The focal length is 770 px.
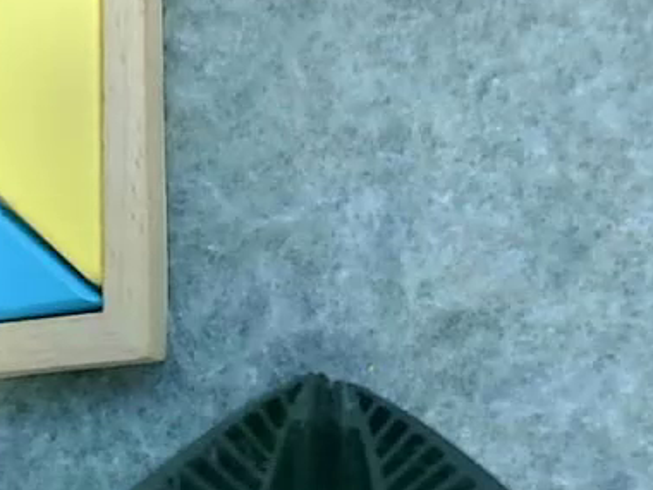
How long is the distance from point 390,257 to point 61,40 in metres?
0.081

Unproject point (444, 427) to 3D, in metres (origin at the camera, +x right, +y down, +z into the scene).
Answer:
(0.021, 0.033, 0.139)

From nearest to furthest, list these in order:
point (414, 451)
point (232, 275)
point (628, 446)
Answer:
point (414, 451)
point (628, 446)
point (232, 275)

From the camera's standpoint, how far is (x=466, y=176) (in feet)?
0.487

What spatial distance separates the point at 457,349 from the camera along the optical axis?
0.142 meters

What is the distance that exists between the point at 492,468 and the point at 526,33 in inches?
3.30

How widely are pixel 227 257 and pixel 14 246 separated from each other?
4.1cm

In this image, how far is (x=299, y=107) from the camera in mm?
159

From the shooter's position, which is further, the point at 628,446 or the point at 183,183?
the point at 183,183

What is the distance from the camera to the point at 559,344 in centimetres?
13.8

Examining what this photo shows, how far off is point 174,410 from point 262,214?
0.136ft

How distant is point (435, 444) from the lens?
0.355 feet

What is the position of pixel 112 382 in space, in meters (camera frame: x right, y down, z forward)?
(-0.042, 0.027, 0.155)

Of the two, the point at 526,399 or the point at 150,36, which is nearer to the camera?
the point at 526,399

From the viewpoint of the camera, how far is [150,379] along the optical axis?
15.3 cm

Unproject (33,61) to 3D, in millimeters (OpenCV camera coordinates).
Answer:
(-59, -37, 163)

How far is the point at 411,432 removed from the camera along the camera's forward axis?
111 mm

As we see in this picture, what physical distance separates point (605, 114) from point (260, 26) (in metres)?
0.073

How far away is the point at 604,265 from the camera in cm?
13.9

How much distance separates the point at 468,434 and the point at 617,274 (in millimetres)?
40

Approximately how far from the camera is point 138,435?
0.151m

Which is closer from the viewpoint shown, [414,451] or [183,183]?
[414,451]

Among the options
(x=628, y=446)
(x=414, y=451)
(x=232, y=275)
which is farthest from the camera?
(x=232, y=275)
